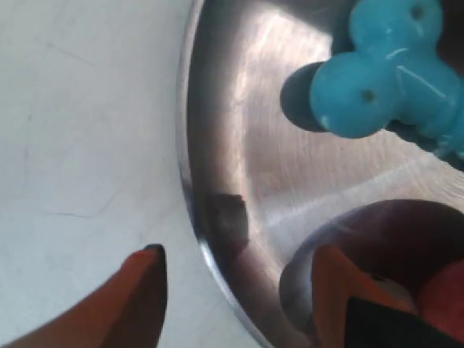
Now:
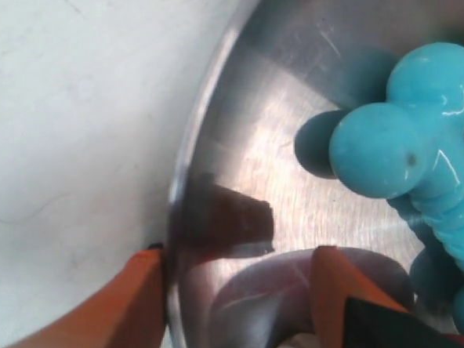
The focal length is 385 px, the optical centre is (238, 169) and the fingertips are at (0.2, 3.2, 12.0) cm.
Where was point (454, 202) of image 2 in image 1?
[448, 119]
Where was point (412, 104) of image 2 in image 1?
[366, 44]
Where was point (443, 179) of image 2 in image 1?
[422, 99]
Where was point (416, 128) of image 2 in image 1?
[369, 65]
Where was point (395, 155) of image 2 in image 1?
[351, 97]
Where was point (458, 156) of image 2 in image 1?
[432, 71]
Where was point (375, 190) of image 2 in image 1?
[352, 133]
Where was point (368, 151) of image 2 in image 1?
[331, 100]
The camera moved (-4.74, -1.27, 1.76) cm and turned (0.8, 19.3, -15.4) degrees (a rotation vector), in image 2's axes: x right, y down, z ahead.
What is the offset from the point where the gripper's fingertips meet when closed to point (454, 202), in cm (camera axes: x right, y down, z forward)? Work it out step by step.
Same point in image 1: (448, 119)
Lens distortion: small
Without the rotation = (448, 119) rotated by (-0.8, -19.3, 15.4) degrees = (306, 165)
Shift in x = 306 − 454 = -148 px
Pixels from centre = 306 − 238 = 68 px
Depth = (focal length × move right − pixels from centre × move ahead) / shift = (385 × (-4.74) − 68 × 1.76) / (-148) = (-1824.9 − 119.68) / (-148) = -1944.58 / (-148) = 13.1 cm
Right of the camera = (x − centre x) × depth / focal length = (454 − 238) × 13.1 / 385 = 7.3 cm
Down from the camera = (y − centre y) × depth / focal length = (202 − 169) × 13.1 / 385 = 1.1 cm
From the fingertips = (right, down, depth) − fingertips = (7.3, 1.1, 13.1) − (0.2, 3.2, 12.0) = (7.1, -2.1, 1.1) cm
Would closing now pinch that exact spot? no
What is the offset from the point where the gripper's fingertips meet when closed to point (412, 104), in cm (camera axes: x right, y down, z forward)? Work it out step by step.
Same point in image 1: (366, 44)
Lens distortion: small
Without the rotation = (366, 44) rotated by (-0.8, -19.3, 15.4) degrees = (259, 77)
Shift in x = 259 − 412 = -153 px
Pixels from centre = 259 − 238 = 21 px
Depth = (focal length × move right − pixels from centre × move ahead) / shift = (385 × (-4.74) − 21 × 1.76) / (-153) = (-1824.9 − 36.96) / (-153) = -1861.86 / (-153) = 12.2 cm
Right of the camera = (x − centre x) × depth / focal length = (412 − 238) × 12.2 / 385 = 5.5 cm
Down from the camera = (y − centre y) × depth / focal length = (104 − 169) × 12.2 / 385 = -2.1 cm
From the fingertips = (right, down, depth) − fingertips = (5.5, -2.1, 12.2) − (0.2, 3.2, 12.0) = (5.3, -5.3, 0.2) cm
Would closing now pinch that exact spot? no
